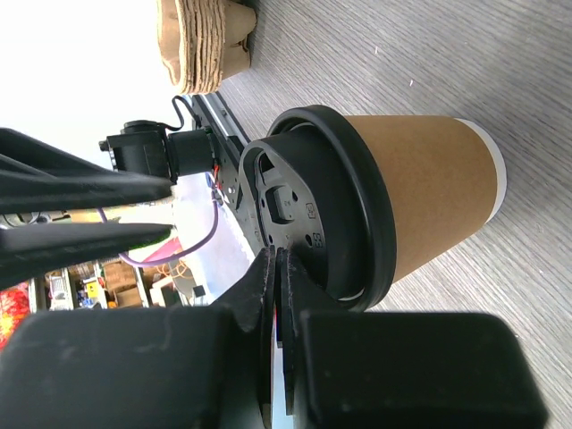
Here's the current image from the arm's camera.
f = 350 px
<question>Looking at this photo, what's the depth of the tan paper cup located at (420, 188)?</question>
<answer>4.9 inches</answer>
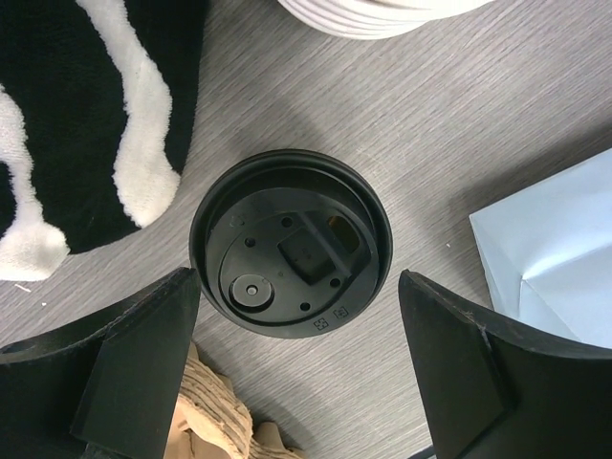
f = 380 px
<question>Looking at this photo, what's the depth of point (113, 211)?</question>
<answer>8.6 inches</answer>
